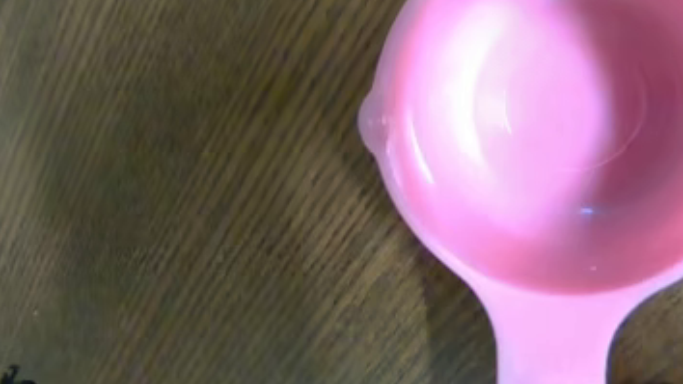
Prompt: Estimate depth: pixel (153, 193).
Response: about 0.133m

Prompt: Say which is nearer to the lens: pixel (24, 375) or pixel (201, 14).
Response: pixel (201, 14)

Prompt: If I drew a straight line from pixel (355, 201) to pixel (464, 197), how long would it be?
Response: about 0.026m

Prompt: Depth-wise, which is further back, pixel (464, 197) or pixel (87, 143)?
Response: pixel (87, 143)

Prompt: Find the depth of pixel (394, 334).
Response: about 0.114m

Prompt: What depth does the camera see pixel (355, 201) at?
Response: about 0.112m

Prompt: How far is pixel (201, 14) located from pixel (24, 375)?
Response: about 0.107m

